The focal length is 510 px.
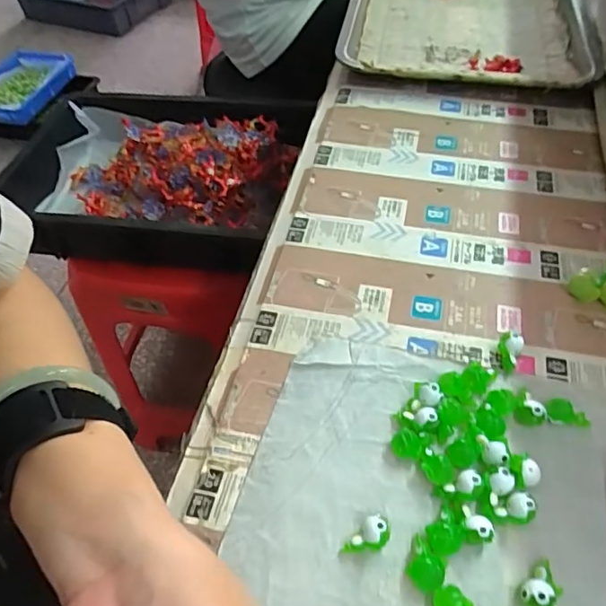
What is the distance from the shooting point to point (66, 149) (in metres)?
0.90

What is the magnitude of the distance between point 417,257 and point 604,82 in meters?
0.28

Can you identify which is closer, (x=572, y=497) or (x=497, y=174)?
(x=572, y=497)

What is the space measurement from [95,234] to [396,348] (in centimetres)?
54.3

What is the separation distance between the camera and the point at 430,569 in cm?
23.9

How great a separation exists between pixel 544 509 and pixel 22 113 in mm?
2365

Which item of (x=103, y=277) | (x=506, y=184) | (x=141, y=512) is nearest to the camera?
(x=141, y=512)

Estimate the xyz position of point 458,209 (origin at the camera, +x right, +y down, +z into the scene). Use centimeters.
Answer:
(12.4, -7.4, 40.7)

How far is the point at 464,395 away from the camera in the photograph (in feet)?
0.98

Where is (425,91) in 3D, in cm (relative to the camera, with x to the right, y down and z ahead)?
(12.2, -20.9, 51.1)

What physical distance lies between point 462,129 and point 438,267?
0.576ft

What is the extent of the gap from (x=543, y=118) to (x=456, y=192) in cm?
14.3

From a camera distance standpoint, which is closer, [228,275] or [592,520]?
[592,520]

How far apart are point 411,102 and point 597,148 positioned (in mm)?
174

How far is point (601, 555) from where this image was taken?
24.8cm

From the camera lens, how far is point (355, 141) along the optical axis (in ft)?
1.56

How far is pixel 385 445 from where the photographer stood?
0.29 m

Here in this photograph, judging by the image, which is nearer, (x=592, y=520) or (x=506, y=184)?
(x=592, y=520)

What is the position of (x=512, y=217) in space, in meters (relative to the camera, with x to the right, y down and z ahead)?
(0.164, -0.067, 0.398)

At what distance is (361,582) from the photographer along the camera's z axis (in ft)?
0.81

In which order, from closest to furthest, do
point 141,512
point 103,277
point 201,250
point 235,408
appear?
point 141,512, point 235,408, point 201,250, point 103,277

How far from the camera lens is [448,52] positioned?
0.56m

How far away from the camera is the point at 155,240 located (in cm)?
70.0
